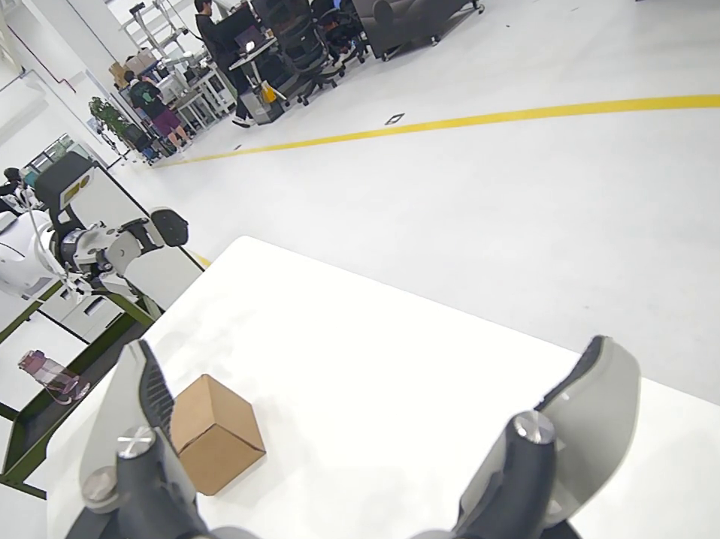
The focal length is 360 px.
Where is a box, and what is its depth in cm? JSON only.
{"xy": [216, 440], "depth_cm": 35.2}
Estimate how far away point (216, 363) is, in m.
0.544
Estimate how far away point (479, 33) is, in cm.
284.2
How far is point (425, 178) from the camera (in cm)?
179.9
